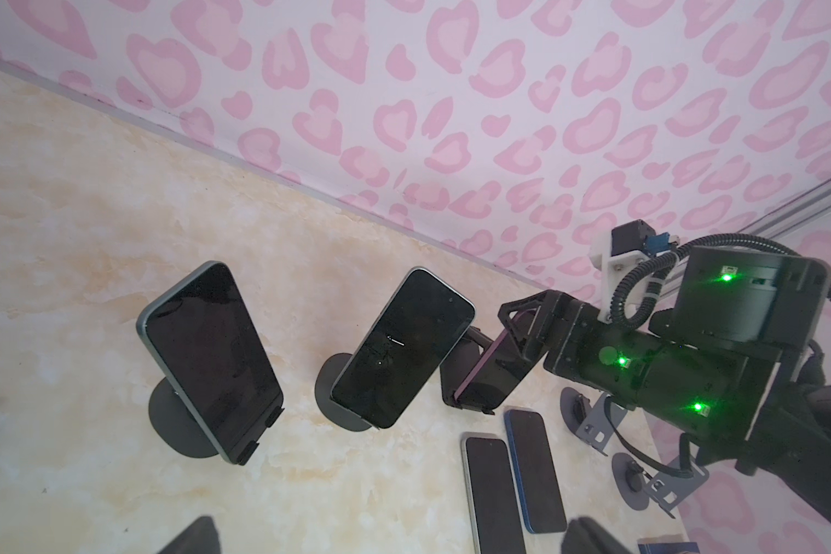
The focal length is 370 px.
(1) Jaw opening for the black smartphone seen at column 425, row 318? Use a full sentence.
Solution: Side to side, the width of the black smartphone seen at column 425, row 318 is about 71 millimeters.
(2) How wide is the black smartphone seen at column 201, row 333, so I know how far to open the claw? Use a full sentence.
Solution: The black smartphone seen at column 201, row 333 is roughly 71 millimeters across.
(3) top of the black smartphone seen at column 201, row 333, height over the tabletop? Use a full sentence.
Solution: The top of the black smartphone seen at column 201, row 333 is 138 millimeters above the tabletop.
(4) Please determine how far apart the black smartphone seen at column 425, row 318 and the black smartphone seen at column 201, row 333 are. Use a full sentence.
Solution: The distance from the black smartphone seen at column 425, row 318 to the black smartphone seen at column 201, row 333 is 176 millimeters.
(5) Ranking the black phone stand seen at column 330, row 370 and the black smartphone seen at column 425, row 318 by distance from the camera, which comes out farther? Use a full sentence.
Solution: Between the black phone stand seen at column 330, row 370 and the black smartphone seen at column 425, row 318, the one lying at greater depth is the black phone stand.
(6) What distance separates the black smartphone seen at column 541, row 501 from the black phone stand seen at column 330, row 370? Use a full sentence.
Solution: The distance of the black smartphone seen at column 541, row 501 from the black phone stand seen at column 330, row 370 is about 318 millimeters.
